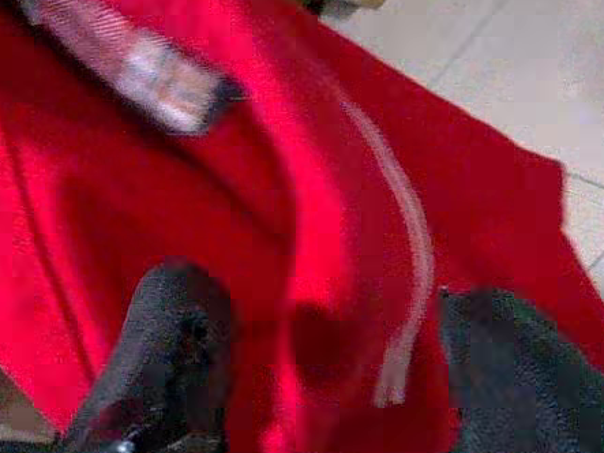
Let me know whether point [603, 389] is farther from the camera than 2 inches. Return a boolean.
True
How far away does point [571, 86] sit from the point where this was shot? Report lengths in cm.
93.6 centimeters
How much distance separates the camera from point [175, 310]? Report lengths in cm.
7.6 centimeters
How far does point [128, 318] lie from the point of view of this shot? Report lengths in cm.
7.8 centimeters
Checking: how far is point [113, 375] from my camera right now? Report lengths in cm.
6.7 centimeters
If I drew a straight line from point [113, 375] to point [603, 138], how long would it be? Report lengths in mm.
955 millimeters
